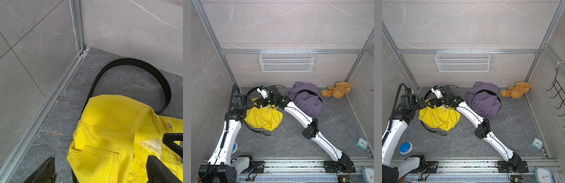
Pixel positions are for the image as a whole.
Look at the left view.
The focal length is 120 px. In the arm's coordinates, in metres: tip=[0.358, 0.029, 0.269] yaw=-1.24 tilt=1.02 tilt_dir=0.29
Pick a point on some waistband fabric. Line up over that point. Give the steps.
Waistband fabric: at (106, 116)
Where the gripper would land: (97, 170)
Gap right in the picture ~ 0.020 m
Gap up in the picture ~ 0.104 m
Picture right, in the arm's axes = (cos(yaw), sin(yaw)) = (cos(-1.24), sin(-1.24)) = (0.325, -0.946)
Picture up, in the arm's axes = (-sin(yaw), cos(yaw)) = (0.946, 0.325)
Move = gap right * picture right + gap up * picture up = 0.020 * (0.325, -0.946) + 0.104 * (0.946, 0.325) = (0.105, 0.015) m
Target = tip + move = (0.358, 0.029) + (0.105, 0.015) = (0.463, 0.044) m
Length of the move = sqrt(0.105**2 + 0.015**2) = 0.106 m
Lined up already (within 0.02 m)? 0.106 >= 0.02, so no
